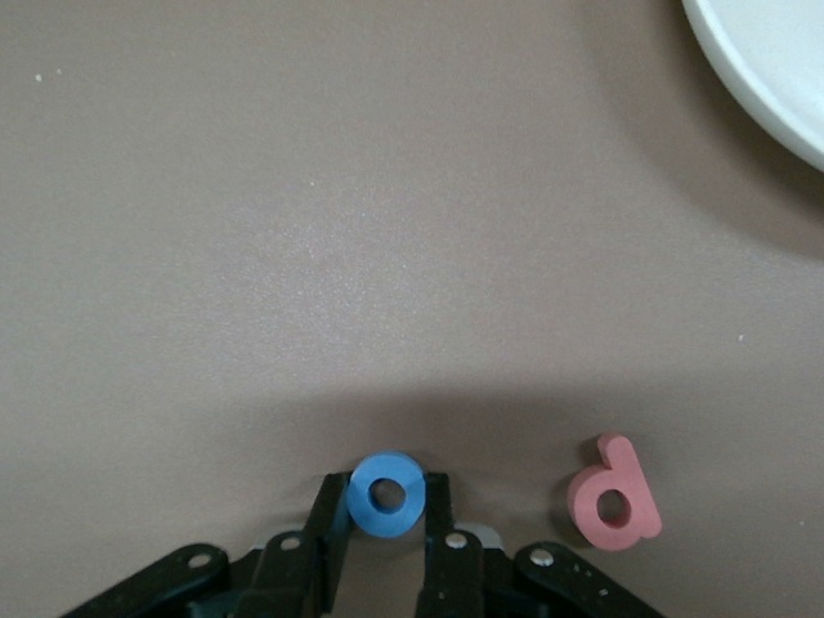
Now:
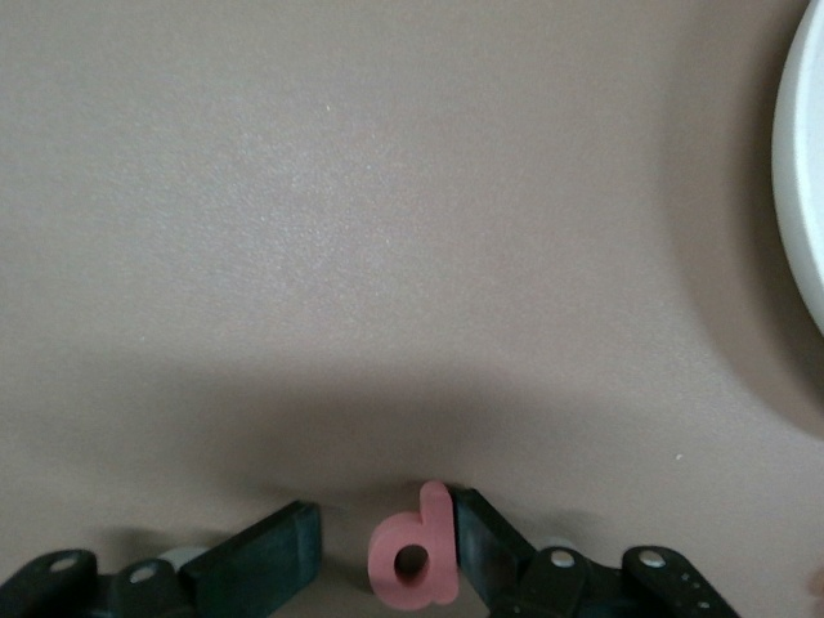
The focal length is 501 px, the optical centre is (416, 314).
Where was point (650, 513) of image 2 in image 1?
[738, 397]
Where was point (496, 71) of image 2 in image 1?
[431, 89]
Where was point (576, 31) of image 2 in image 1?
[482, 25]
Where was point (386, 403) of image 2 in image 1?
[461, 397]
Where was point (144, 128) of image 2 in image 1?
[184, 264]
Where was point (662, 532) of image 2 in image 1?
[757, 410]
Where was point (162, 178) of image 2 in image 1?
[213, 296]
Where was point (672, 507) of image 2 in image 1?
[757, 384]
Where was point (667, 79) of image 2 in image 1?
[578, 23]
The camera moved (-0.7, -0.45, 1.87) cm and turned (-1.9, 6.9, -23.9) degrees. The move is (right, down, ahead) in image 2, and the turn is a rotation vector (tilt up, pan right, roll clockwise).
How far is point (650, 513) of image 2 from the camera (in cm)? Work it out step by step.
Same point in image 1: (738, 397)
Lens distortion: small
With the camera's turn undone = (738, 397) rotated by (1.9, -6.9, 23.9) degrees = (606, 479)
Disparity in x = 606 - 650 = -44 px
Pixels from centre = 606 - 416 = 190 px
Depth = (focal length * move right - pixels from centre * move ahead) / disparity = (501 * (-0.7) - 190 * 1.87) / (-44) = (-350.7 - 355.3) / (-44) = -706 / (-44) = 16.0 cm
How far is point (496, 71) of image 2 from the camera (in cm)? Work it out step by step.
Same point in image 1: (431, 89)
Lens distortion: small
With the camera's turn undone = (431, 89) rotated by (1.9, -6.9, 23.9) degrees = (466, 84)
Disparity in x = 466 - 496 = -30 px
Pixels from centre = 466 - 416 = 50 px
Depth = (focal length * move right - pixels from centre * move ahead) / disparity = (501 * (-0.7) - 50 * 1.87) / (-30) = (-350.7 - 93.5) / (-30) = -444.2 / (-30) = 14.8 cm
